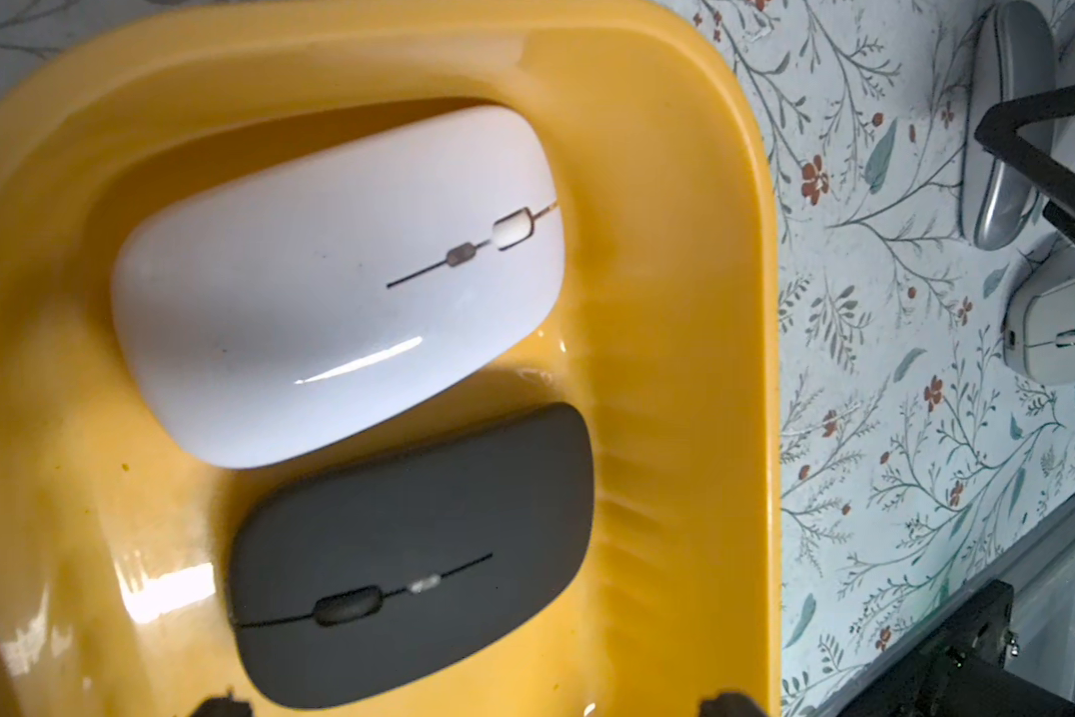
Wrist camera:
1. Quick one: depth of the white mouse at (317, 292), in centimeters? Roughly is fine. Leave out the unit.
14
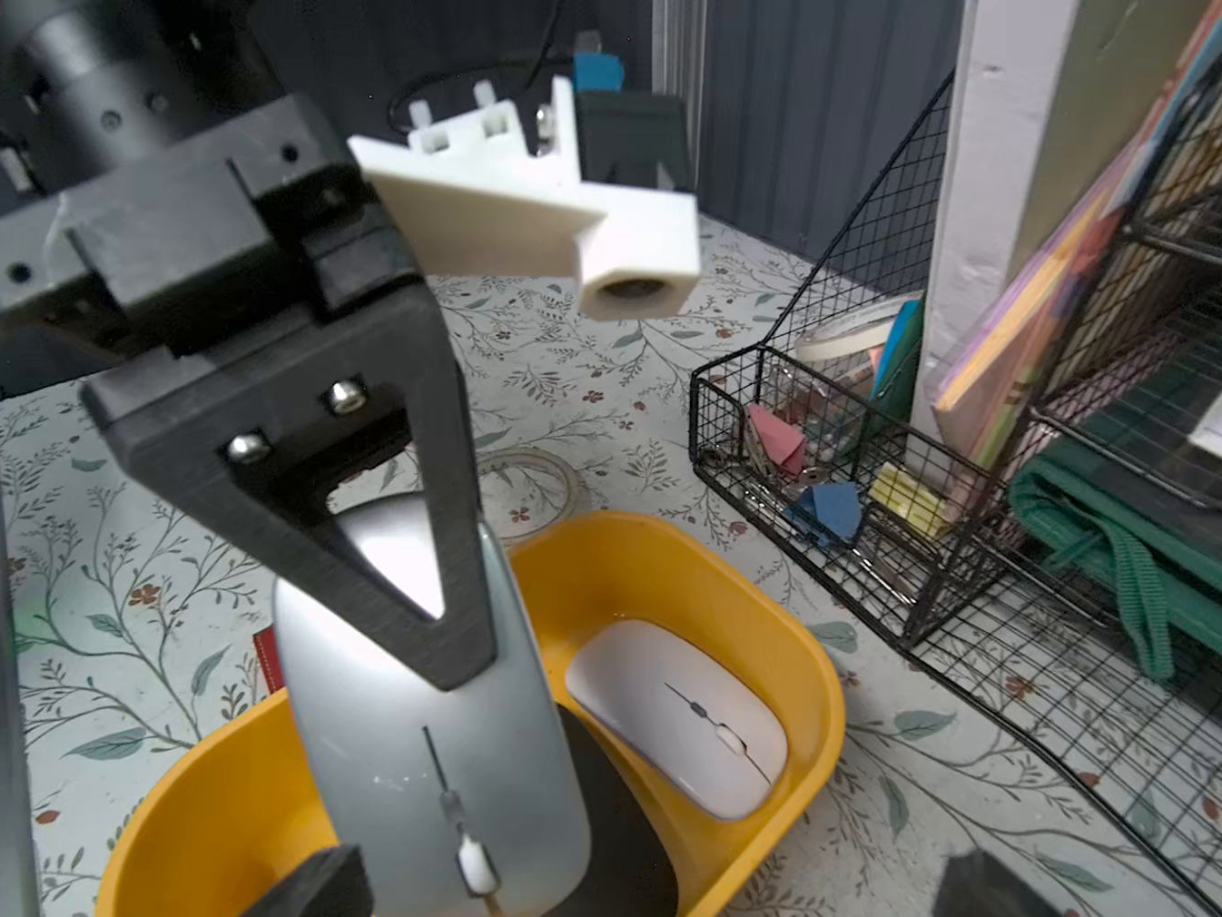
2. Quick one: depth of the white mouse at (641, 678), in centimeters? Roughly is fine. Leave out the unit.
28
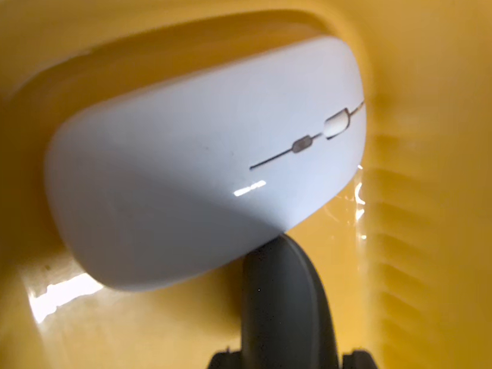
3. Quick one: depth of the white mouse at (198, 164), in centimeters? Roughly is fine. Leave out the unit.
10
